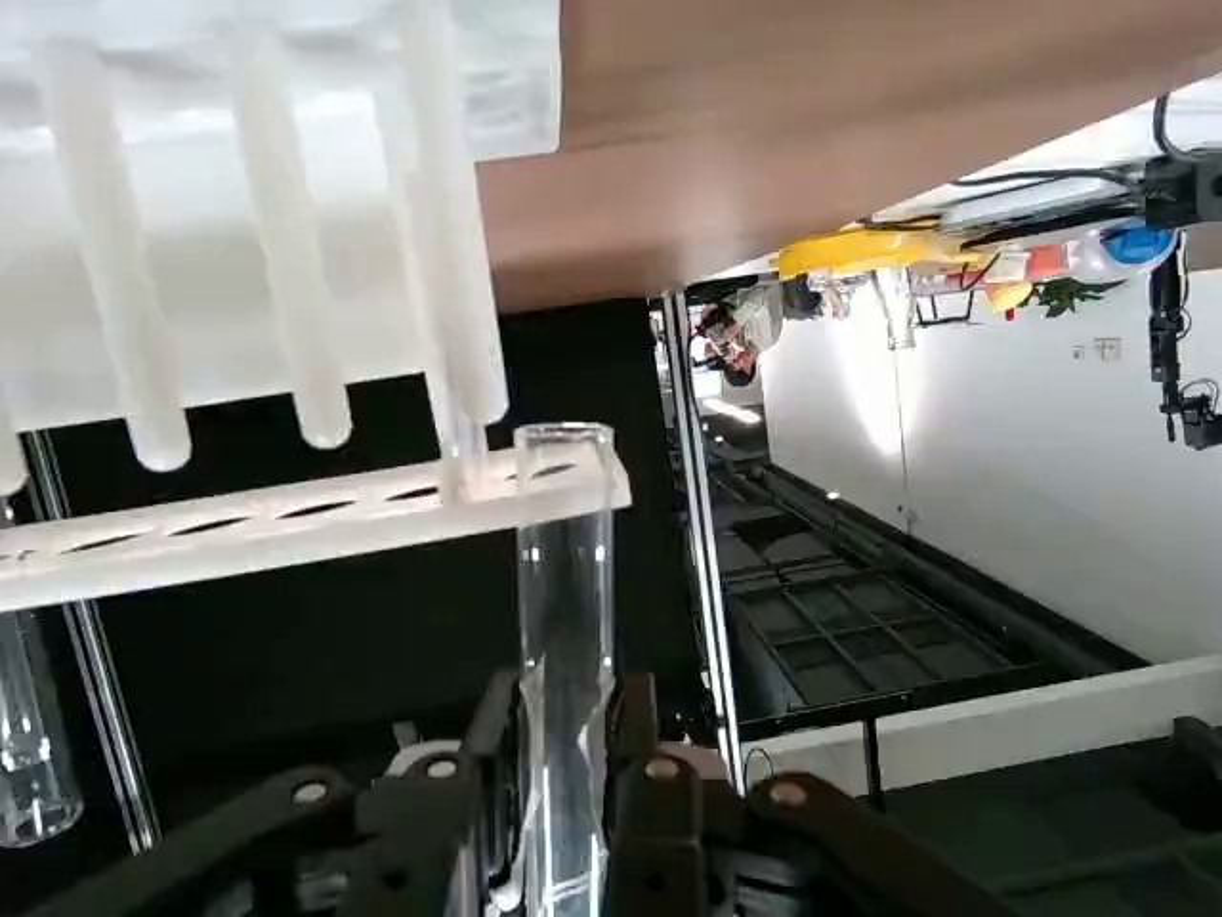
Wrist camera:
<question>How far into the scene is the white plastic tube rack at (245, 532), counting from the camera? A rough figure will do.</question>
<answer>approximately 162 mm</answer>
